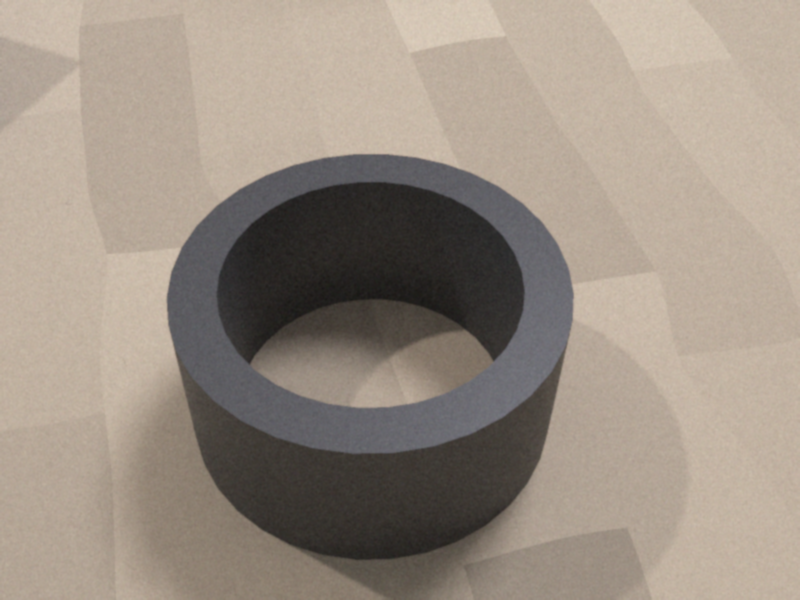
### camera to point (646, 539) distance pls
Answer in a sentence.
Point (646, 539) sits 0.248 m from the camera.

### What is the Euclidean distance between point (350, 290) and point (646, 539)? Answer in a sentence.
The actual distance between point (350, 290) and point (646, 539) is close to 0.112 m.

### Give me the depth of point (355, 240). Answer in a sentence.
The camera sees point (355, 240) at a depth of 0.282 m.

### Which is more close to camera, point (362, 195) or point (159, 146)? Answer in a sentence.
Out of point (362, 195) and point (159, 146), closest to the camera is point (362, 195).

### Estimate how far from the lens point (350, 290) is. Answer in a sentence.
The camera depth at point (350, 290) is 0.297 m.

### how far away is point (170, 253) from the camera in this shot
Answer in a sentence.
Along the camera's viewing axis, point (170, 253) is 0.314 m out.

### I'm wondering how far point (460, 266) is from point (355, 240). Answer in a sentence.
Between point (355, 240) and point (460, 266), the distance is 0.032 m.

